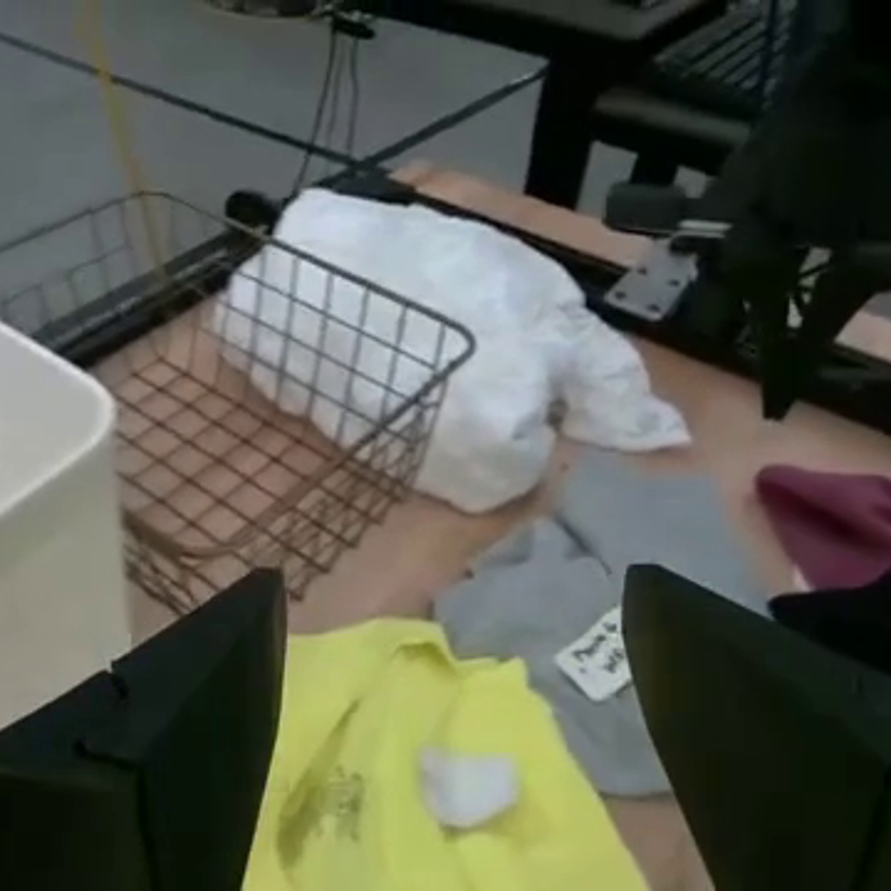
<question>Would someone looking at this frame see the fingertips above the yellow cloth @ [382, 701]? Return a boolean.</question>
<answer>True.</answer>
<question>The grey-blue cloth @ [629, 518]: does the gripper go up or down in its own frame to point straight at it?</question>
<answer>To aim directly at the grey-blue cloth @ [629, 518], the end effector must shift, in its own frame, down.</answer>
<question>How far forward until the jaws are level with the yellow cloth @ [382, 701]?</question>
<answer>About 8.5 inches along the axis.</answer>
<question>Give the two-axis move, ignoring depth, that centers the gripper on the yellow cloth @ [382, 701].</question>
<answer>0.3 inches left and 7.1 inches down to line up with the yellow cloth @ [382, 701].</answer>
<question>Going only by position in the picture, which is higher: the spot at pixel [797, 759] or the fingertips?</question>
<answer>The fingertips are higher in the picture.</answer>
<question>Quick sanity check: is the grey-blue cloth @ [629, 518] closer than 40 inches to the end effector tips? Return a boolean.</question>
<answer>True</answer>
